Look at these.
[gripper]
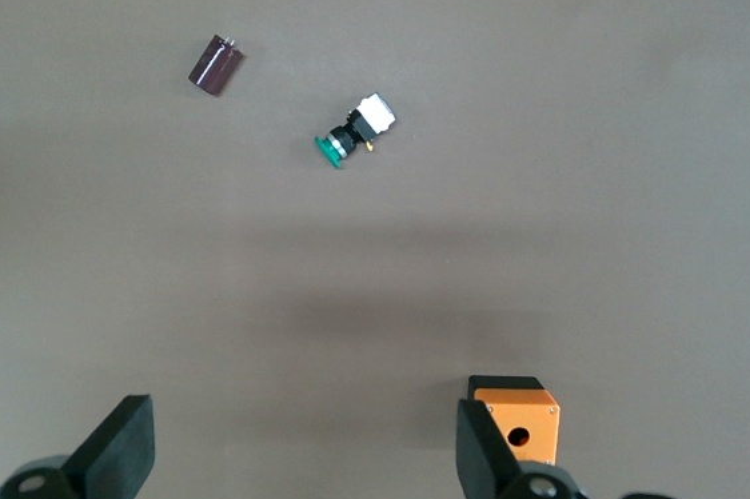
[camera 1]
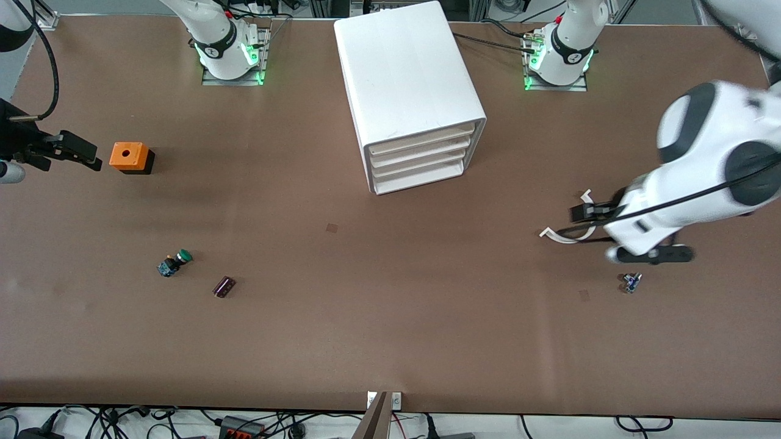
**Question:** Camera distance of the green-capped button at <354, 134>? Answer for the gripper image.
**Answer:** 50.7 centimetres

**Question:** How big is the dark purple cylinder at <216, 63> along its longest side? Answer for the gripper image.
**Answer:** 5.3 centimetres

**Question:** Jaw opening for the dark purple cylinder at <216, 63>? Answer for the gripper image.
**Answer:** 3.2 centimetres

